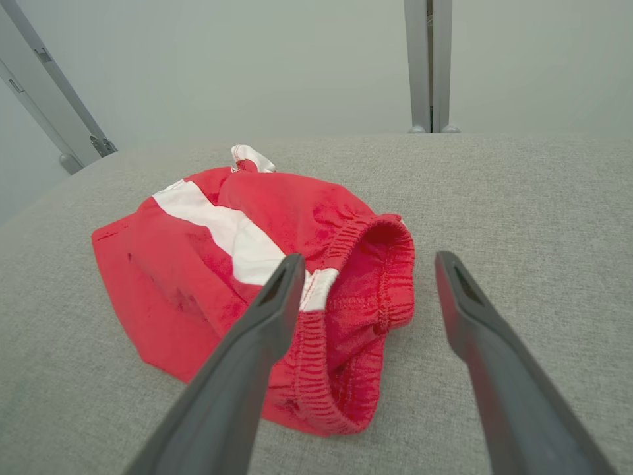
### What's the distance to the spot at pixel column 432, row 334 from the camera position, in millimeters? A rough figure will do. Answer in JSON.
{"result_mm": 183}

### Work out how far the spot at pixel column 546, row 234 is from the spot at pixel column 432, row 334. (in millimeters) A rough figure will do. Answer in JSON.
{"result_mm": 115}

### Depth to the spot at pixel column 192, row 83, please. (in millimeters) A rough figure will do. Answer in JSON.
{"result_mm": 830}

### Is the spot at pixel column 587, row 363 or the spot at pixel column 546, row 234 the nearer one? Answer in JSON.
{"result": "spot at pixel column 587, row 363"}

